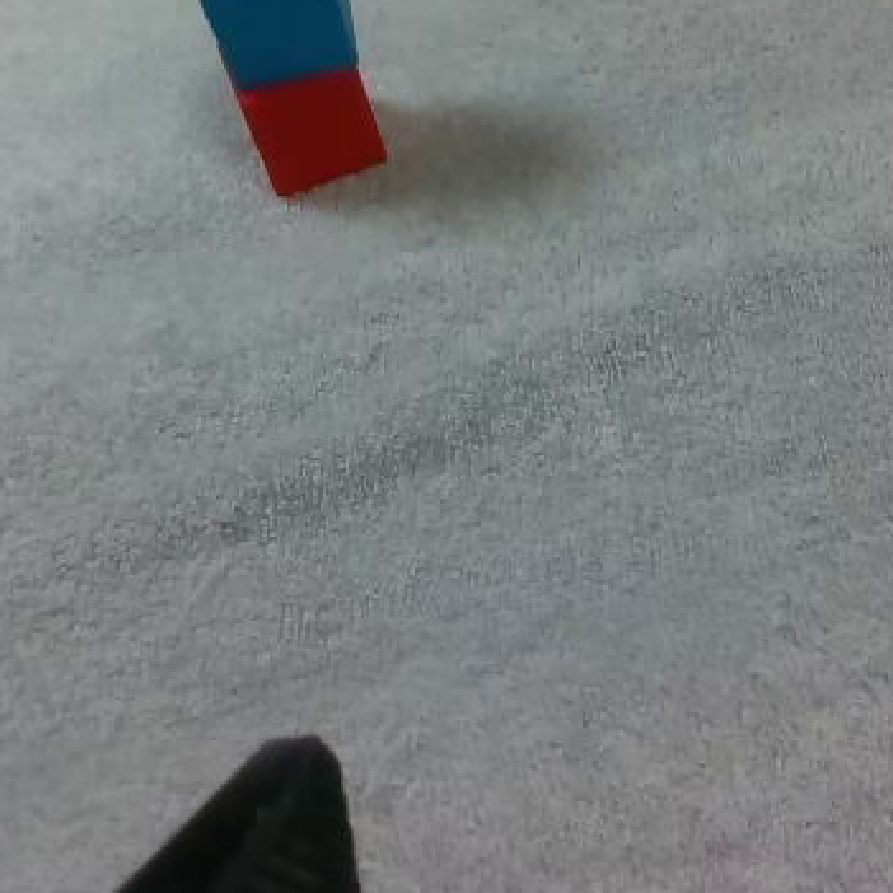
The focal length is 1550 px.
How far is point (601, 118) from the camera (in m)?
0.517
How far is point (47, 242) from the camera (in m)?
0.512
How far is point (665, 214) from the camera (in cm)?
47.9
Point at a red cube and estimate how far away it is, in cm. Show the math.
Pixel: (314, 128)
Edges: (257, 146), (370, 106)
Apparent size = √((370 - 257)² + (146 - 106)²) = 120 px
Real size ≈ 3.8 cm
Depth = focal length × real size / apparent size = 1550 × 3.8 / 120 = 49.1 cm
